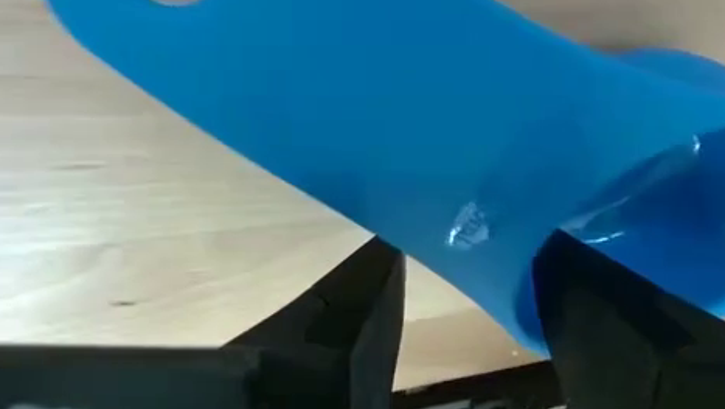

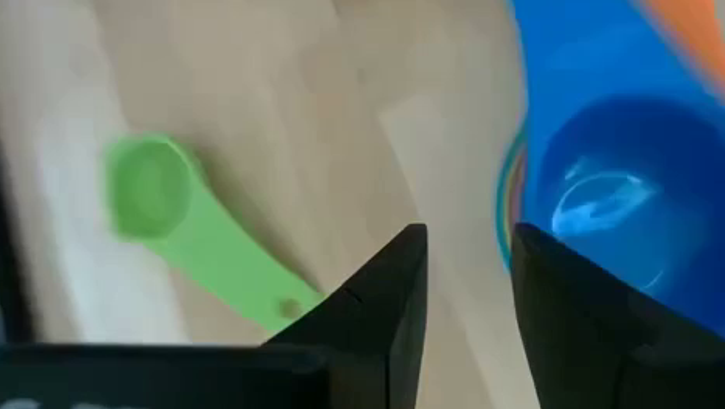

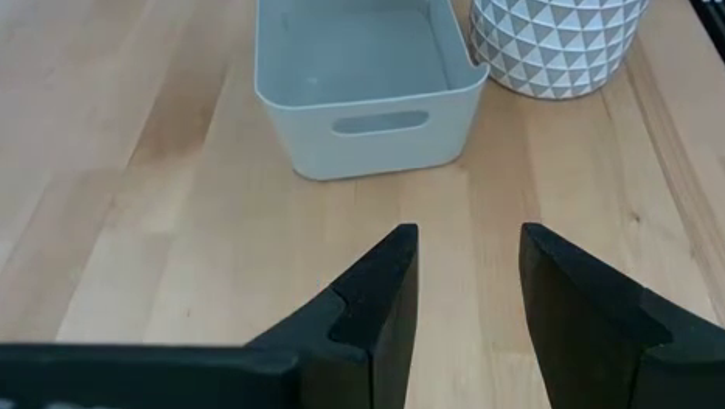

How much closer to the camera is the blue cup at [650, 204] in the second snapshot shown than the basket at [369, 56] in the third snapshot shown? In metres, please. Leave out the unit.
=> 0.270
